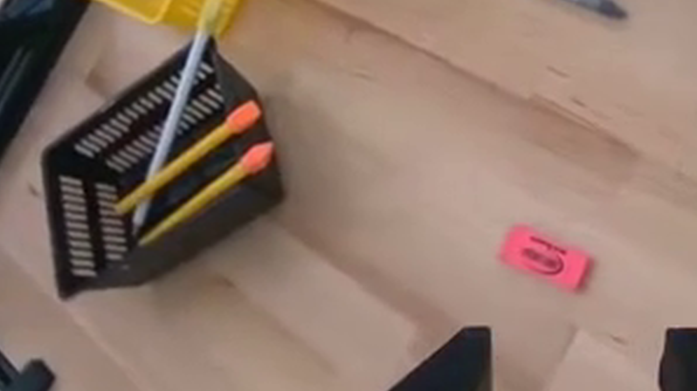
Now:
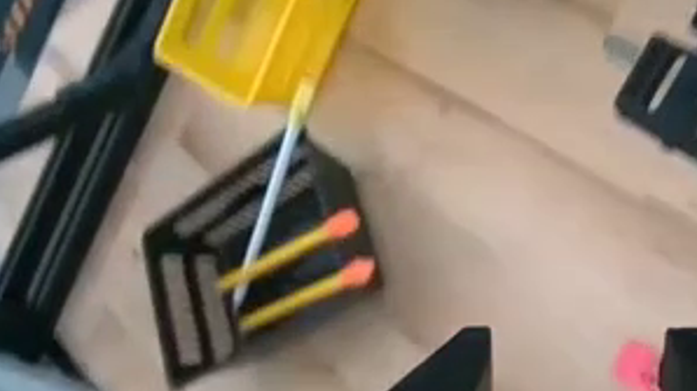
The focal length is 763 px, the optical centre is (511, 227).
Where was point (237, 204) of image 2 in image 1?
[142, 128]
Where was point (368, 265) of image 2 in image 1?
[266, 154]
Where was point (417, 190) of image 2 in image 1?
[321, 108]
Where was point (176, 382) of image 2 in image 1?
[67, 291]
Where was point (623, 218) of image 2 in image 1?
[512, 117]
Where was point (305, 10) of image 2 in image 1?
out of view
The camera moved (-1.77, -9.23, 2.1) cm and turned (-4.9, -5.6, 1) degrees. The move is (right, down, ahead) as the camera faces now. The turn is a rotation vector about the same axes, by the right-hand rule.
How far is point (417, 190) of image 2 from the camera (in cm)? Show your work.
In image 1: (321, 108)
Lens distortion: small
Without the rotation = (321, 108) rotated by (4.9, 5.6, -1) degrees = (393, 46)
Disparity in y = 46 − 190 = -144 px
Pixels from centre = 46 − 227 = -181 px
Depth = (focal length × move down − pixels from centre × move ahead) ÷ disparity = (763 × (-9.23) − (-181) × 2.1) ÷ (-144) = (-7042.49 − (-380.1)) ÷ (-144) = -6662.39 ÷ (-144) = 46.3 cm
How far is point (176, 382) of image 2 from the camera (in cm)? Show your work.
In image 1: (67, 291)
Lens distortion: small
Without the rotation = (67, 291) rotated by (4.9, 5.6, -1) degrees = (164, 231)
Disparity in y = 231 − 382 = -151 px
Pixels from centre = 231 − 227 = 4 px
Depth = (focal length × move down − pixels from centre × move ahead) ÷ disparity = (763 × (-9.23) − 4 × 2.1) ÷ (-151) = (-7042.49 − 8.4) ÷ (-151) = -7050.89 ÷ (-151) = 46.7 cm
